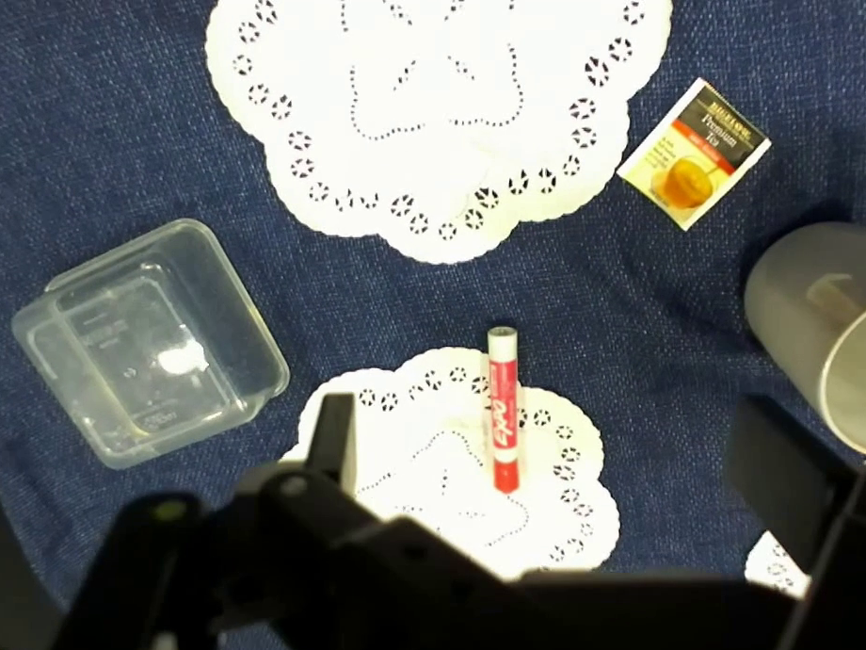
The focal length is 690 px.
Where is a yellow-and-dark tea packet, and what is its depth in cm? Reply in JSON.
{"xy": [695, 156], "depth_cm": 39.1}
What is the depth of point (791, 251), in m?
0.381
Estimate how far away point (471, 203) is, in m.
0.414
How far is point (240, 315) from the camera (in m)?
0.442
